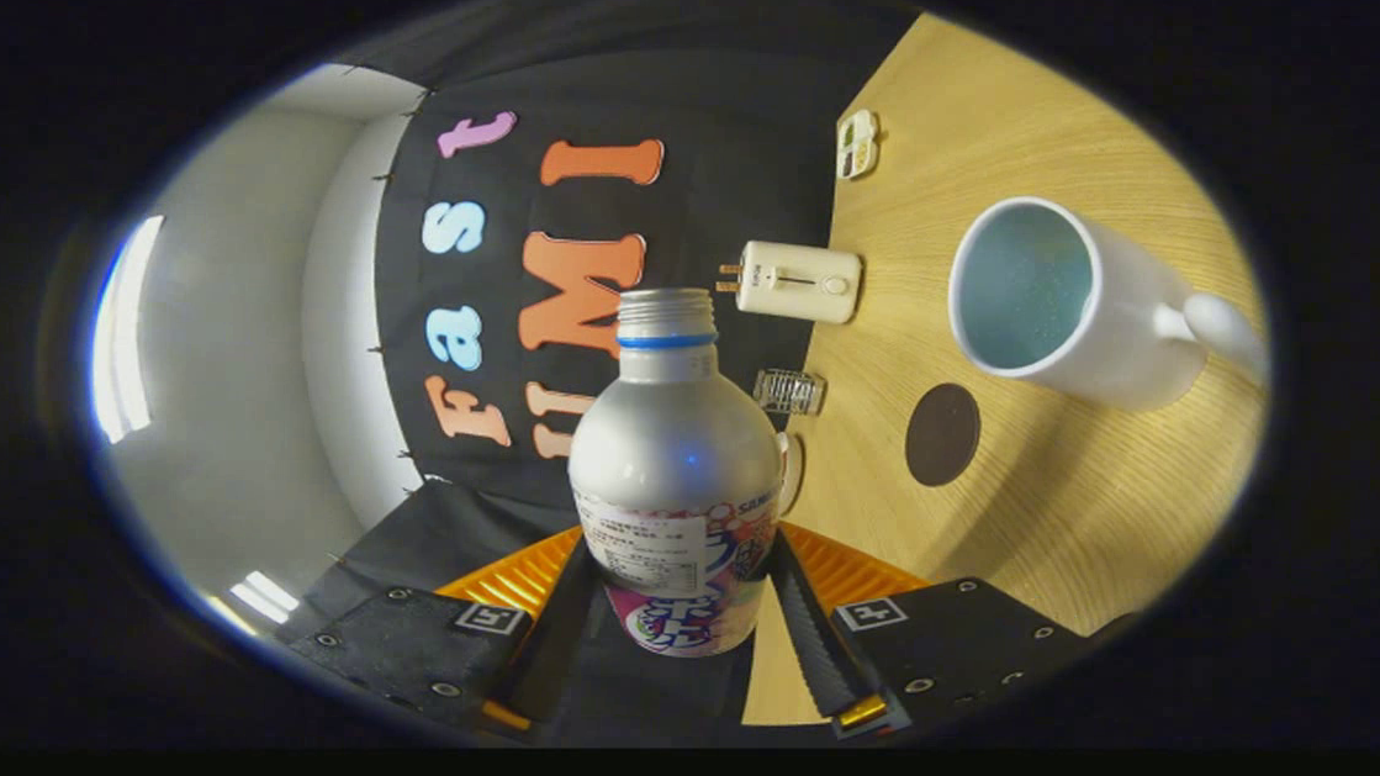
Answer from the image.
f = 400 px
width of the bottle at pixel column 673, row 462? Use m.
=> 0.057 metres
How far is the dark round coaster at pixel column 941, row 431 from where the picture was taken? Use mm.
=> 201 millimetres
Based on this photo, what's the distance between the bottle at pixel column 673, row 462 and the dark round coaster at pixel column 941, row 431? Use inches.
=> 7.7 inches
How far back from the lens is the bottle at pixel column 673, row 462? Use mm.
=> 94 millimetres
